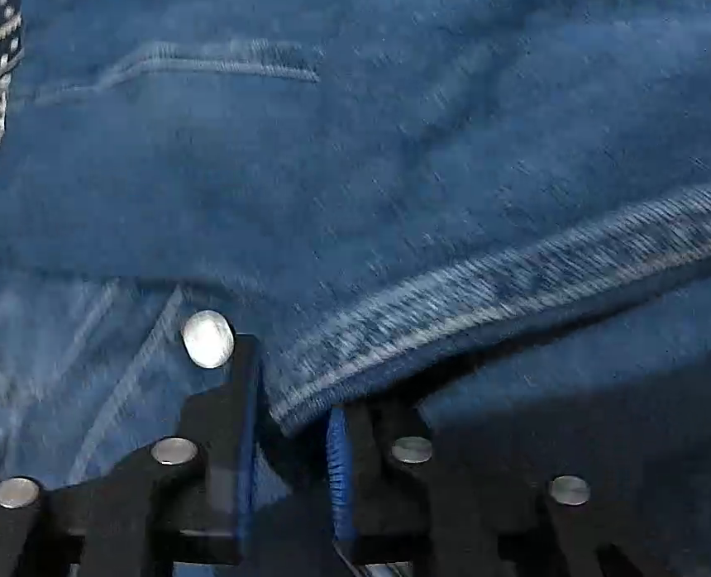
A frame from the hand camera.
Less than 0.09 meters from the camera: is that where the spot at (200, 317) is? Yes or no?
No.
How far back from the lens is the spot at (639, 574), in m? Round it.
0.05 meters.
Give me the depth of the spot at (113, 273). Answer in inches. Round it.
7 inches.
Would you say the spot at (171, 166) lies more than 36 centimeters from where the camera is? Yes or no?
No.
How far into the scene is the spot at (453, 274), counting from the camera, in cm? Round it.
10 centimeters.
